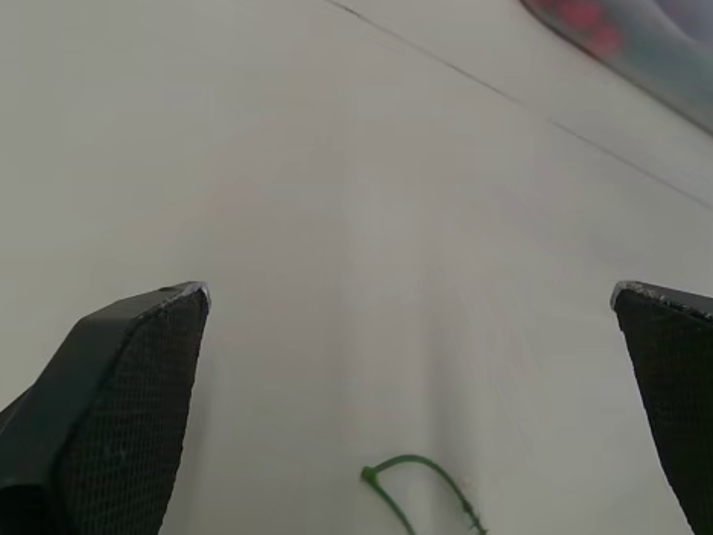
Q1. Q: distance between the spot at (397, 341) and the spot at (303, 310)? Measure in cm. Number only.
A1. 3.5

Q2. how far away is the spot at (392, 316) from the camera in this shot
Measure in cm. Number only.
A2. 20.0

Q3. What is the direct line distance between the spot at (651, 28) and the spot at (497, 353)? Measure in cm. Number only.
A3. 33.0

